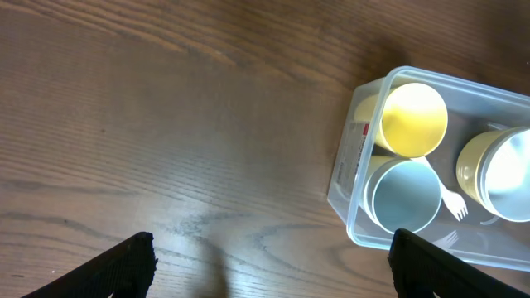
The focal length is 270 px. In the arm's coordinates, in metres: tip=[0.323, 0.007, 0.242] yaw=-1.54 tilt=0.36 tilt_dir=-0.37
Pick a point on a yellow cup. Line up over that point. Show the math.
Yellow cup: pixel (412, 125)
Where the gripper would land: (236, 151)
Error right in the picture ≈ 0.201 m
Error up in the picture ≈ 0.035 m
Picture right, in the arm's axes = (cos(yaw), sin(yaw)) = (cos(-1.54), sin(-1.54)) = (0.031, -1.000)
Picture up, in the arm's axes = (-sin(yaw), cos(yaw)) = (1.000, 0.031)
Move = error right × picture right + error up × picture up = 0.201 × (0.031, -1.000) + 0.035 × (1.000, 0.031) = (0.041, -0.200) m
Goal = tip + move = (0.323, 0.007) + (0.041, -0.200) = (0.364, -0.193) m
Length of the move = √(0.041² + (-0.200)²) = 0.204 m
Already lined up (within 0.02 m)? 0.204 ≥ 0.02, so no
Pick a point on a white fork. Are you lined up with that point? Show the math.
White fork: pixel (453, 199)
Where the gripper would land: (236, 151)
Error right in the picture ≈ 0.319 m
Error up in the picture ≈ -0.077 m
Picture right, in the arm's axes = (cos(yaw), sin(yaw)) = (cos(-1.54), sin(-1.54)) = (0.031, -1.000)
Picture up, in the arm's axes = (-sin(yaw), cos(yaw)) = (1.000, 0.031)
Move = error right × picture right + error up × picture up = 0.319 × (0.031, -1.000) + (-0.077) × (1.000, 0.031) = (-0.067, -0.321) m
Goal = tip + move = (0.323, 0.007) + (-0.067, -0.321) = (0.256, -0.314) m
Length of the move = √((-0.067)² + (-0.321)²) = 0.328 m
Lined up (within 0.02 m)? 0.328 ≥ 0.02, so no
